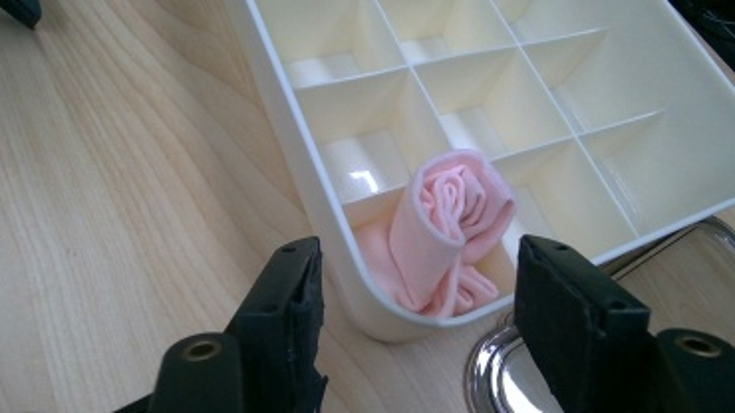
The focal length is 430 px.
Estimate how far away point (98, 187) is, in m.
0.201
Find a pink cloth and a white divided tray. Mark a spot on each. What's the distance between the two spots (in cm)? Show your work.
Pink cloth: pixel (426, 243), depth: about 15.7 cm
White divided tray: pixel (575, 86), depth: about 26.8 cm
Offset across the image: about 14.3 cm
Depth offset = 26.8 - 15.7 = 11.1 cm
Straight-line distance = sqrt(offset across the image^2 + depth offset^2) = sqrt(14.3^2 + 11.1^2) = 18.1 cm
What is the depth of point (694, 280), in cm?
24.7
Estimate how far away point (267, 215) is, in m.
0.212
